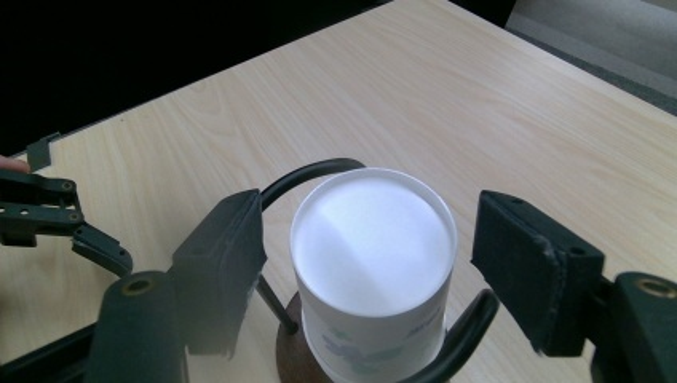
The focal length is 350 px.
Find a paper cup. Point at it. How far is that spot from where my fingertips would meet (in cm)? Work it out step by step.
Where the fingertips would meet: pixel (365, 217), depth ≈ 11.2 cm
Paper cup: pixel (374, 227), depth ≈ 12.3 cm
Forward = object depth - fingertip depth = 12.3 - 11.2 = 1.1 cm
Right of the fingertips ≈ 0.4 cm
Down from the fingertips ≈ 0.4 cm
Distance = √(forward² + right² + down²) = √(1.1² + 0.4² + 0.4²) = 1.2 cm
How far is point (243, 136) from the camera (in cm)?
34.7
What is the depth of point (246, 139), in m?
0.345
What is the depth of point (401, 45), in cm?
41.5
